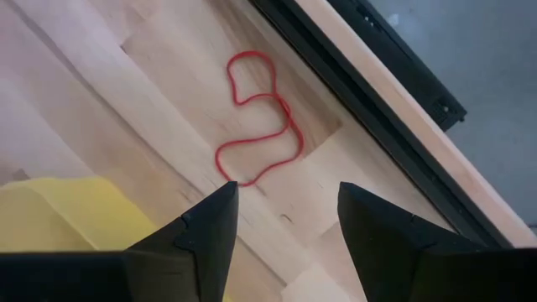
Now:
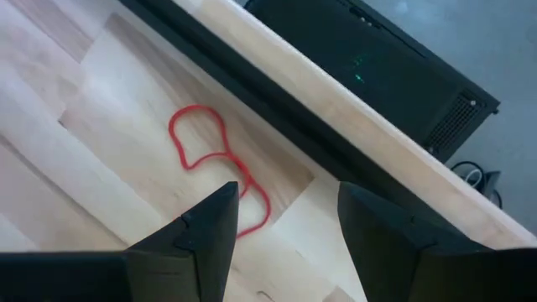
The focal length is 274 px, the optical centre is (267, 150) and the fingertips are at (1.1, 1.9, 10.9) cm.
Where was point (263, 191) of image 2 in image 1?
[299, 131]
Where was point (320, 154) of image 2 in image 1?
[356, 103]
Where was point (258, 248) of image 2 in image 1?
[287, 177]
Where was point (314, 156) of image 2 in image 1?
[350, 104]
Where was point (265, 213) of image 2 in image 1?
[297, 149]
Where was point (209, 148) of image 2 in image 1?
[259, 89]
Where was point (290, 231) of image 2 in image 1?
[316, 167]
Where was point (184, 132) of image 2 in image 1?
[239, 72]
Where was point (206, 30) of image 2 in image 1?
out of view
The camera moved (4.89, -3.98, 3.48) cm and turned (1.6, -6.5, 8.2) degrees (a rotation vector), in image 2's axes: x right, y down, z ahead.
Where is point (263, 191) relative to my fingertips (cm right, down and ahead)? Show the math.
Same point in image 1: (299, 131)
Lens distortion: small
Without the rotation = (299, 131) rotated by (-1.6, 6.5, -8.2) degrees = (328, 132)
Disparity in x = 328 - 263 = 65 px
Pixels from centre = 328 - 267 = 61 px
Depth = (focal length * move right - pixels from centre * move ahead) / disparity = (274 * 4.89 - 61 * 3.48) / 65 = (1339.86 - 212.28) / 65 = 1127.58 / 65 = 17.3 cm
Right of the camera = (x - centre x) * depth / focal length = (263 - 267) * 17.3 / 274 = -0.3 cm
Down from the camera = (y - centre y) * depth / focal length = (191 - 150) * 17.3 / 274 = 2.6 cm
From the fingertips = (right, down, depth) - fingertips = (-0.3, 2.6, 17.3) - (1.1, 1.9, 10.9) = (-1.4, 0.7, 6.4) cm
Would closing now pinch that exact spot? no
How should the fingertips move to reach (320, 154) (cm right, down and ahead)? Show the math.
Same point in image 1: (356, 103)
Lens distortion: small
Without the rotation = (356, 103) rotated by (-1.6, 6.5, -8.2) degrees = (384, 94)
Disparity in x = 384 - 320 = 64 px
Pixels from centre = 384 - 267 = 117 px
Depth = (focal length * move right - pixels from centre * move ahead) / disparity = (274 * 4.89 - 117 * 3.48) / 64 = (1339.86 - 407.16) / 64 = 932.7 / 64 = 14.6 cm
Right of the camera = (x - centre x) * depth / focal length = (320 - 267) * 14.6 / 274 = 2.8 cm
Down from the camera = (y - centre y) * depth / focal length = (154 - 150) * 14.6 / 274 = 0.2 cm
From the fingertips = (right, down, depth) - fingertips = (2.8, 0.2, 14.6) - (1.1, 1.9, 10.9) = (1.7, -1.7, 3.7) cm
Would closing now pinch that exact spot? no
